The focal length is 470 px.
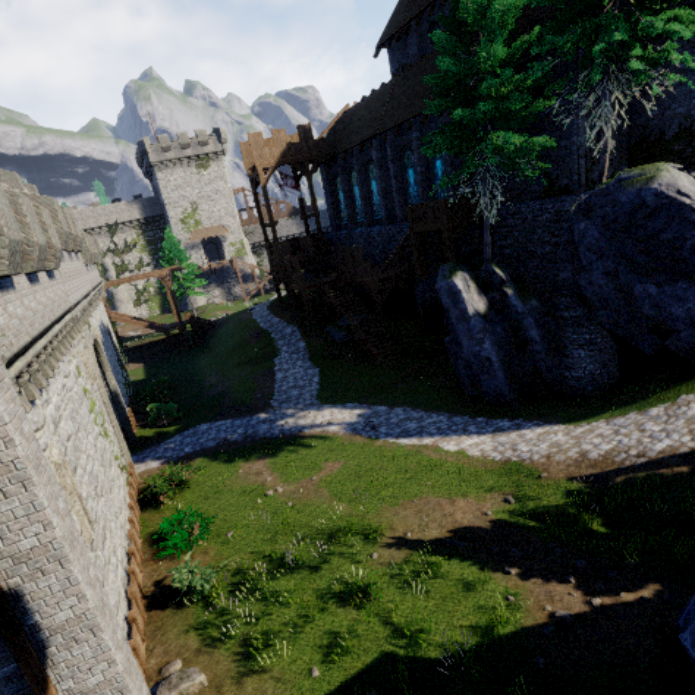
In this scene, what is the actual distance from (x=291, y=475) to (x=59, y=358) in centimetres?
958

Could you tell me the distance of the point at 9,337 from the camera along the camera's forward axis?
319 inches

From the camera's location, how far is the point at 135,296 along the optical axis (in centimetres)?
6749

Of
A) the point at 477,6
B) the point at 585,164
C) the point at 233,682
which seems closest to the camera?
the point at 233,682

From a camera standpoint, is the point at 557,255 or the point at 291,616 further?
the point at 557,255

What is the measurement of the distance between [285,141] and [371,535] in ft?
104

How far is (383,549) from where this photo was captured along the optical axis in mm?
13474

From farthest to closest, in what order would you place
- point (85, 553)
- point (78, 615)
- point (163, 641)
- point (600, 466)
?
point (600, 466), point (163, 641), point (85, 553), point (78, 615)

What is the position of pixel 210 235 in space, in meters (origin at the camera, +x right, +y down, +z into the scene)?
(-19.66, -15.78, 66.98)

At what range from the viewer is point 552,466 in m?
15.7

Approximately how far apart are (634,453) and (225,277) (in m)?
62.7

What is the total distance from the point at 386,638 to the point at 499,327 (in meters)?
14.7

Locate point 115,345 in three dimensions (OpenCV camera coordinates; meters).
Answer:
(-16.63, -0.08, 32.76)

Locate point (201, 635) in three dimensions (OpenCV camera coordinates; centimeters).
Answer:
(-376, 742, 1147)

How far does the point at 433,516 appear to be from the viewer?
14754mm

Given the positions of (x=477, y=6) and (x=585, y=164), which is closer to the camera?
(x=477, y=6)

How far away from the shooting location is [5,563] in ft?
22.9

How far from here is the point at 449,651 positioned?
9.96m

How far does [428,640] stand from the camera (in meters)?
10.3

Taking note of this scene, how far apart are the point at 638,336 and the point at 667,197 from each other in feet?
17.0

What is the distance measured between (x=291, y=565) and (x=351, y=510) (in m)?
3.26

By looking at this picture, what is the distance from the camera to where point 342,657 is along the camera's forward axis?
1023 cm

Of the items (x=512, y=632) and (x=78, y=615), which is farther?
(x=512, y=632)
